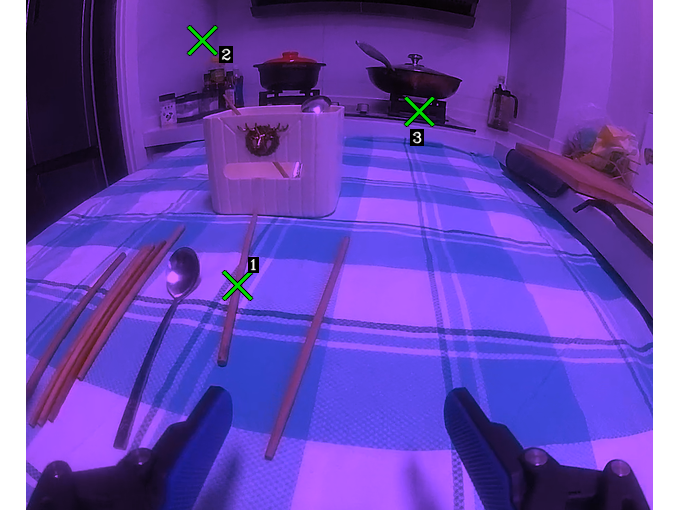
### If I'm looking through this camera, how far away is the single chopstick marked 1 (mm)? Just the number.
250

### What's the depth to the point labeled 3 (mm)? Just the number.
957

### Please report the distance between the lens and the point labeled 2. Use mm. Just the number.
1031

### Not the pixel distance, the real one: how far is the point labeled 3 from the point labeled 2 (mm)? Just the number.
909

